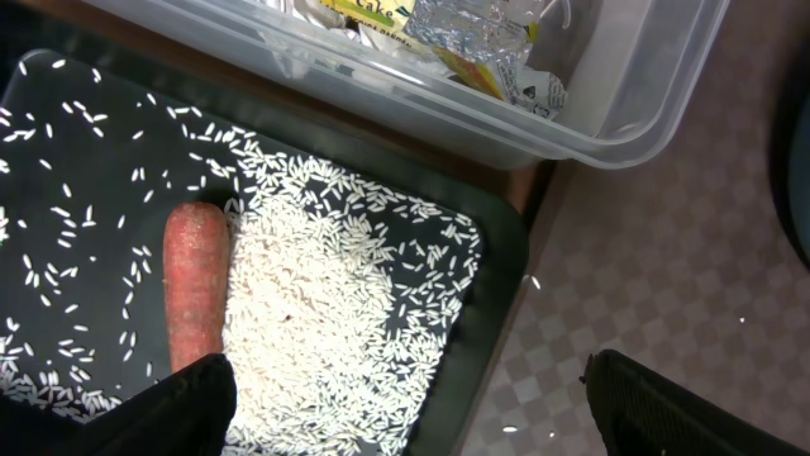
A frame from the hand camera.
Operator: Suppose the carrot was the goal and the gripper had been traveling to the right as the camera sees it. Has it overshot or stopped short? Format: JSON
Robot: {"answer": "overshot"}
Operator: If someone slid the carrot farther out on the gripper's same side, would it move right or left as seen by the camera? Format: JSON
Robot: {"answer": "left"}
